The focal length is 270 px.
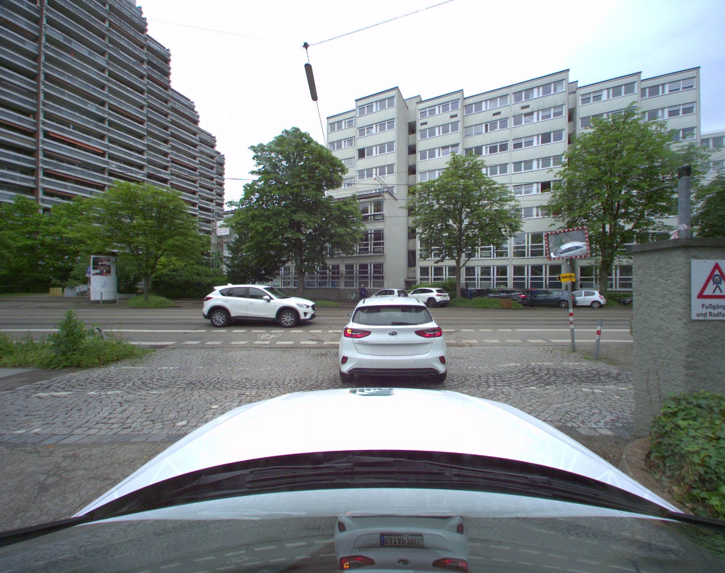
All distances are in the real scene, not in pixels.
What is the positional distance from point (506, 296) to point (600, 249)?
1482cm

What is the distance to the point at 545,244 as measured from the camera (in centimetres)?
711

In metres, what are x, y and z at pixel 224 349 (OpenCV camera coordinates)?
(-3.90, 1.74, 7.38)

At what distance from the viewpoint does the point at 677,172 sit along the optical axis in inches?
104

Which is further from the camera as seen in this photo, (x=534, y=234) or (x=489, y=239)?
(x=534, y=234)

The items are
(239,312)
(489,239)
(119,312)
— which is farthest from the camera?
(489,239)

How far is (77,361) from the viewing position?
217 inches

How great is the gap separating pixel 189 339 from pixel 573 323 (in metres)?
11.0

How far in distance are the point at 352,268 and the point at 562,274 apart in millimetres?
28193

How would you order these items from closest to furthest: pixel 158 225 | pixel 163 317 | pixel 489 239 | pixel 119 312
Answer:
pixel 163 317 → pixel 119 312 → pixel 489 239 → pixel 158 225

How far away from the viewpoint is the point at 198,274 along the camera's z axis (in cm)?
3007

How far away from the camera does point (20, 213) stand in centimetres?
3202

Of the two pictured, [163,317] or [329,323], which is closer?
[329,323]

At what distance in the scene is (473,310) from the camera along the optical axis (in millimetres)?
18931

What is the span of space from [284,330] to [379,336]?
22.7ft

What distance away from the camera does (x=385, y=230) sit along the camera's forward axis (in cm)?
2988

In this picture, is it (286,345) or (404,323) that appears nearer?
(404,323)

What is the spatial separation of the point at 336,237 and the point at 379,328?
19.7m

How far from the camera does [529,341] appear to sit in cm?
831

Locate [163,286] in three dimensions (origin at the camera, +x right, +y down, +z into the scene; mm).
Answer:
(-20123, 165, 26722)

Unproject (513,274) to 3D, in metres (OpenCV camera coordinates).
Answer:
(17.36, -1.28, 32.34)

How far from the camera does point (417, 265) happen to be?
3543cm

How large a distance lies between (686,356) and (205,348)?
12145mm
